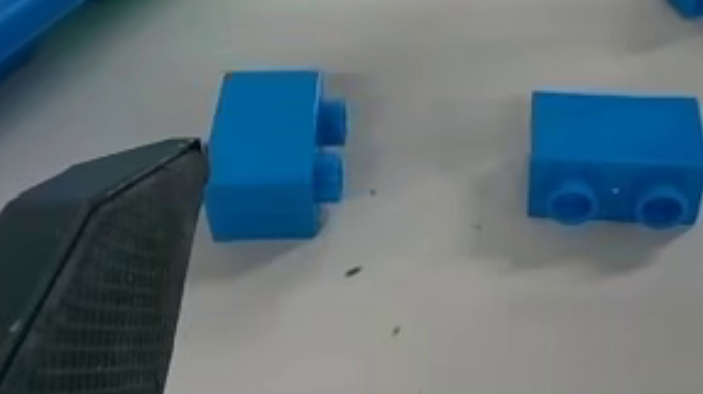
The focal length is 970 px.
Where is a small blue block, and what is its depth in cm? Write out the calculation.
Position in the image: (618, 157)
Endpoints: (616, 222), (622, 97)
Size in the image = √((622 - 616)² + (222 - 97)²) = 125 px
Physical size ≈ 2.3 cm
Distance from the camera = focal length · physical size / size in the image = 970 · 2.3 / 125 = 17.8 cm
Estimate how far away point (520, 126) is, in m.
0.20
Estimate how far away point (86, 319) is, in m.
0.07
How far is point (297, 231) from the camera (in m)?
0.17
